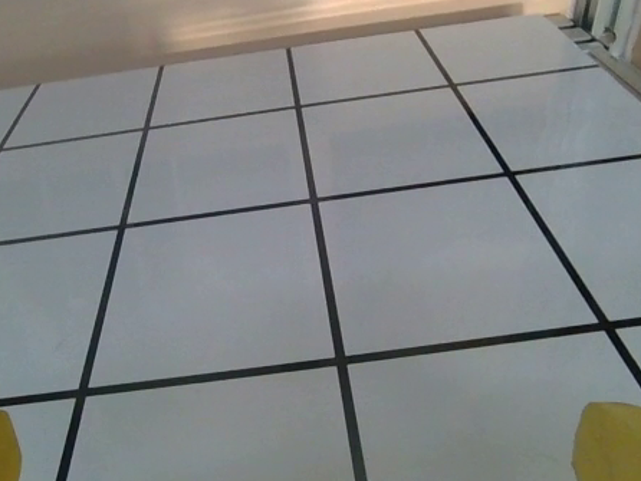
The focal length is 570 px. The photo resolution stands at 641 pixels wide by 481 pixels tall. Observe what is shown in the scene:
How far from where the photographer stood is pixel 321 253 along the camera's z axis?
262 millimetres

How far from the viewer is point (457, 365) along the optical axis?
0.693ft

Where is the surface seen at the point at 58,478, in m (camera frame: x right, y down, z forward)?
(-0.089, 0.081, 0.188)

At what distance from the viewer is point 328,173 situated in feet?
1.01

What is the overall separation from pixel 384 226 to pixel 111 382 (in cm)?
13.9

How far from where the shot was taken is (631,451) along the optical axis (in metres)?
0.08

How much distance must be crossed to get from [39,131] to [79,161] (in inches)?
2.39

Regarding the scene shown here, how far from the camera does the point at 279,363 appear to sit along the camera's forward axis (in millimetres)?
217

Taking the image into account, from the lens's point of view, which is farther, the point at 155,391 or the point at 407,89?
the point at 407,89

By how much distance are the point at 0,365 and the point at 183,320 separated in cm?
7.7

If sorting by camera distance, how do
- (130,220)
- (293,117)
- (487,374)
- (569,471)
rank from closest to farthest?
(569,471) → (487,374) → (130,220) → (293,117)

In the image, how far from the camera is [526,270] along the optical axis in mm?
243

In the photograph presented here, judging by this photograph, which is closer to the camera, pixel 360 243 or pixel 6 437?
pixel 6 437

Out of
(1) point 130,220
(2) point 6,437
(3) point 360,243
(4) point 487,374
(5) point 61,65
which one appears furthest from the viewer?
(5) point 61,65

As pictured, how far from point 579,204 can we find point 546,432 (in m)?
0.12

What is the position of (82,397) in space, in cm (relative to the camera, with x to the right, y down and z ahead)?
(-9.1, 6.0, 21.2)

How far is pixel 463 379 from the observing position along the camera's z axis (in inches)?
8.12

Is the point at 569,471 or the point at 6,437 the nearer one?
the point at 6,437

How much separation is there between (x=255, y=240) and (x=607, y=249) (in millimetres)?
155

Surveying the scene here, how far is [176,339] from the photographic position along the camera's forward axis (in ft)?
0.75

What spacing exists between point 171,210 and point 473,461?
0.619 feet

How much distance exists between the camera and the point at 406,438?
191 millimetres

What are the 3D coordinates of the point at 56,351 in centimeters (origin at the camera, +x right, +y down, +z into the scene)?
(-10.9, 4.6, 22.9)
